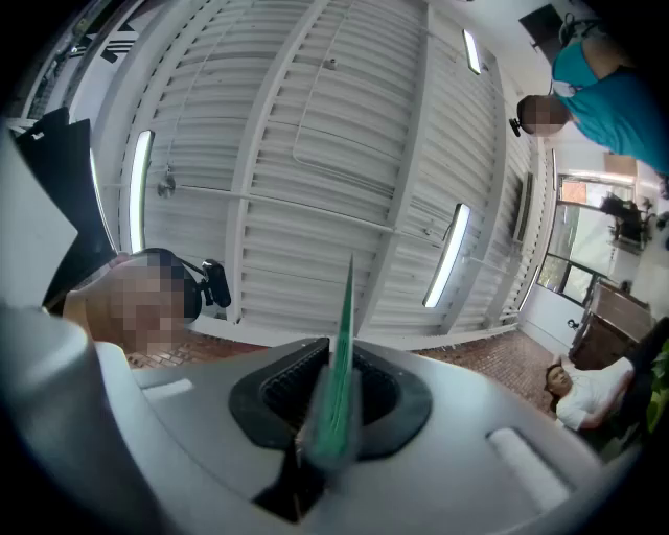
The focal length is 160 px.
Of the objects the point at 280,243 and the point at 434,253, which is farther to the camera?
the point at 434,253

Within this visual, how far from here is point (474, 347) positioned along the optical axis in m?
1.898

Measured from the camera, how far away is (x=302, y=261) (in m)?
1.647

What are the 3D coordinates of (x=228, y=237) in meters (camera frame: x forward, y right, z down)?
(1.299, -0.989, -0.241)

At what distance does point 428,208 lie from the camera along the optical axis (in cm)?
166.4

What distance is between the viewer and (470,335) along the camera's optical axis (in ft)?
7.183

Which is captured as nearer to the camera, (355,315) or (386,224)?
(386,224)

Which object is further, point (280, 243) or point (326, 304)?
point (326, 304)

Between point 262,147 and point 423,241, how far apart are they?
2032 millimetres

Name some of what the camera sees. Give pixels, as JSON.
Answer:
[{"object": "shelf", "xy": [342, 333]}]

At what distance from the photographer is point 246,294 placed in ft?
5.458

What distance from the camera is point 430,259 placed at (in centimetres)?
189.4

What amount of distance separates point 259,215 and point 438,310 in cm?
282.9

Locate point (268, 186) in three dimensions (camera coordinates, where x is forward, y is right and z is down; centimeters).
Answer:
(136.1, -63.9, -73.9)

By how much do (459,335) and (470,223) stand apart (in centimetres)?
186.2

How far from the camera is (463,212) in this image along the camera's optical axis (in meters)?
1.261

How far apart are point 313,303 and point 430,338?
1794mm

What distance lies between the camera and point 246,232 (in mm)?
1466
